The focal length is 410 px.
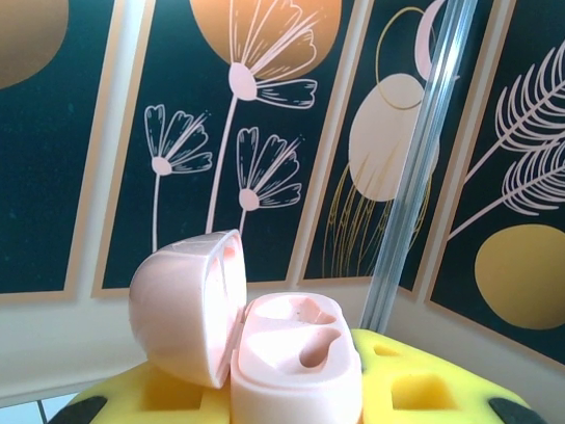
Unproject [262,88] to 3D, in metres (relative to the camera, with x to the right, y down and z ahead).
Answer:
(-0.029, -0.177, 0.585)

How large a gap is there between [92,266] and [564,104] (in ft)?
2.488

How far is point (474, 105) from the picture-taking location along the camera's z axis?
2.559 feet

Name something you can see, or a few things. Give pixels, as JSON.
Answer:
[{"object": "pale pink charging case", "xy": [295, 376]}]

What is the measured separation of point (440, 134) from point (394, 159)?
112mm

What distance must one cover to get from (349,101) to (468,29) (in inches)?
12.66

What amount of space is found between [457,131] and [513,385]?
47.0cm

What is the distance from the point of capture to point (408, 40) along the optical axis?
29.75 inches

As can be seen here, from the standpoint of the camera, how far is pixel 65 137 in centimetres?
44.7

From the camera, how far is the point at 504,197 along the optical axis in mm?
727

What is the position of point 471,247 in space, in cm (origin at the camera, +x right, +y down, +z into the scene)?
(35.6, 6.7, 76.7)

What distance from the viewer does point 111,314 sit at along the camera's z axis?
1.755ft

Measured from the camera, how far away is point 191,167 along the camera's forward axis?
550 millimetres

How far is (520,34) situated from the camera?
72.3 cm

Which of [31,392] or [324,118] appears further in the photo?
[324,118]

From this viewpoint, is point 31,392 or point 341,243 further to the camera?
point 341,243

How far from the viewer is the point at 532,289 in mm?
683

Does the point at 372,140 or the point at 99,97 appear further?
the point at 372,140
